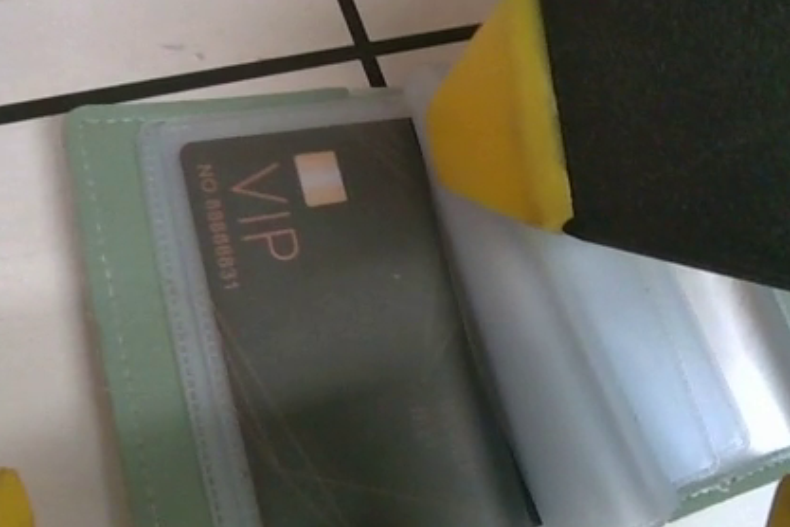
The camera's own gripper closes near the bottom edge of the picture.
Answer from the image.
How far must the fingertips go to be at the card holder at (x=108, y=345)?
2.6in
